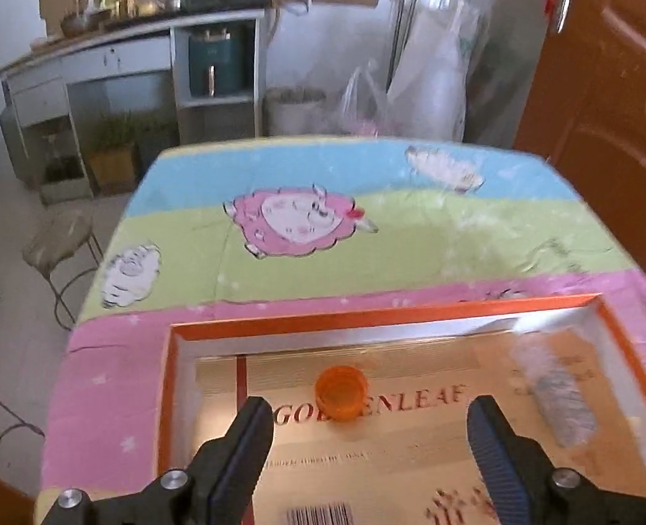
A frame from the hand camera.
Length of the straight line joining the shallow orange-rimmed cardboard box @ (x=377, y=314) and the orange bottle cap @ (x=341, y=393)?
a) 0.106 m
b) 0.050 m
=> b)
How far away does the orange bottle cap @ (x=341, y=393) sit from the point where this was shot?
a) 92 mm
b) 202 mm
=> b)
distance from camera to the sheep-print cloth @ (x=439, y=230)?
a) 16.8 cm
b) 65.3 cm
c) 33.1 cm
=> c)
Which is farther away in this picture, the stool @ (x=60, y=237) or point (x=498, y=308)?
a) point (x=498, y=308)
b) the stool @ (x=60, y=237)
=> b)
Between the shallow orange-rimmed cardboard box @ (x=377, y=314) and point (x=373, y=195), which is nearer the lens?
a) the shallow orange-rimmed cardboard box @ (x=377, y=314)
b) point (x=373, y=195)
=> a)
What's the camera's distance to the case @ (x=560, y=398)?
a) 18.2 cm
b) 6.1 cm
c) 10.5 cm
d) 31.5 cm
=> a)
